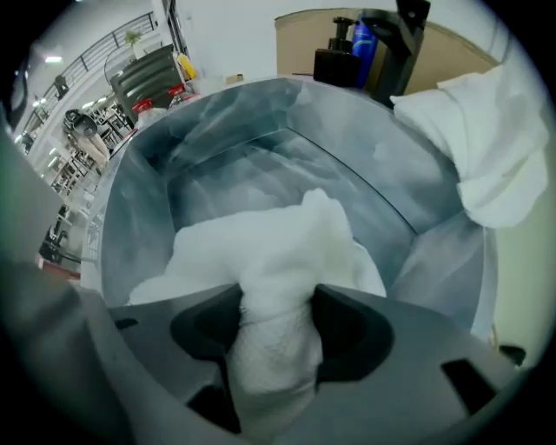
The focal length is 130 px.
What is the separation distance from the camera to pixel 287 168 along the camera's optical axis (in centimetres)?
24.7

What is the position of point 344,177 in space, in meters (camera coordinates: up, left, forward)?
(0.081, -0.129, 0.230)

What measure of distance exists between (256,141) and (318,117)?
151mm

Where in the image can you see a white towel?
(260,253)

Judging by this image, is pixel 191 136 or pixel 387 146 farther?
pixel 191 136

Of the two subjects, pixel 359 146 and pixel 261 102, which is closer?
pixel 359 146

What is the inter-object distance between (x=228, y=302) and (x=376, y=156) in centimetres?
27.2

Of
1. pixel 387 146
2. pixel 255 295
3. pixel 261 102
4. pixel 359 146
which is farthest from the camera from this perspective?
pixel 261 102

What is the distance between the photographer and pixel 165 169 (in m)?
0.218

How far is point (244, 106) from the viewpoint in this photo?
21.6 cm

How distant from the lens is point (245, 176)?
0.794ft

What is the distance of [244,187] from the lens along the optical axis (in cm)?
23.2

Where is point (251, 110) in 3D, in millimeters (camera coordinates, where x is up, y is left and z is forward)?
(235, 56, 232)

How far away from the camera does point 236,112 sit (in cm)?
21.9

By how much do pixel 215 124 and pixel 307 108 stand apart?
0.637 feet

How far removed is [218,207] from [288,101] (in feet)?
0.954

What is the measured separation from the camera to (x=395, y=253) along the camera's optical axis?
164 mm

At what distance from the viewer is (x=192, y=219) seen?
20.9cm
